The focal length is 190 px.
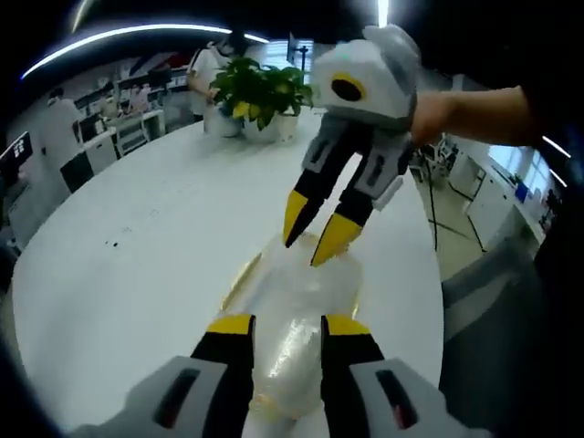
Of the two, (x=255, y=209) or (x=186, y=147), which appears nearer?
(x=255, y=209)

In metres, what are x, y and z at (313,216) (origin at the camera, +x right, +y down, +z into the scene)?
(0.022, -0.009, 0.180)

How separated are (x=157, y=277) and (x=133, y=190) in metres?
0.341

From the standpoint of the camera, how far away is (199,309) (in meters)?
0.210

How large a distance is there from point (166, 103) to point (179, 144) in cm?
199.7

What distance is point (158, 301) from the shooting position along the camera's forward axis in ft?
0.677

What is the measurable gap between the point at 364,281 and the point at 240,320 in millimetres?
217

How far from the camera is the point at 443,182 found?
9.235 feet

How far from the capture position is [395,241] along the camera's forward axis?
327mm

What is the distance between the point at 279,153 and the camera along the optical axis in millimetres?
579

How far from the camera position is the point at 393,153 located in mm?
124

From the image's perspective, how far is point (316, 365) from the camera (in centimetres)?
17.2

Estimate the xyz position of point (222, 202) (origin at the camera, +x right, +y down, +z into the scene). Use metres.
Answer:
(-0.138, -0.049, 0.376)

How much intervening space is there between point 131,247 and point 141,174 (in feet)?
1.116

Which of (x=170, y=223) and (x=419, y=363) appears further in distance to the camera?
(x=170, y=223)

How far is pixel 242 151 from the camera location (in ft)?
1.921

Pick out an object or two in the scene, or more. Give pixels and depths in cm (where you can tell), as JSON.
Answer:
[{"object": "white tabletop", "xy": [137, 246], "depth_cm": 26.9}, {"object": "clear plastic food container", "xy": [294, 319]}, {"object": "potted plant", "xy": [259, 90], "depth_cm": 48.0}]

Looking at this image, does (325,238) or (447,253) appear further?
(447,253)
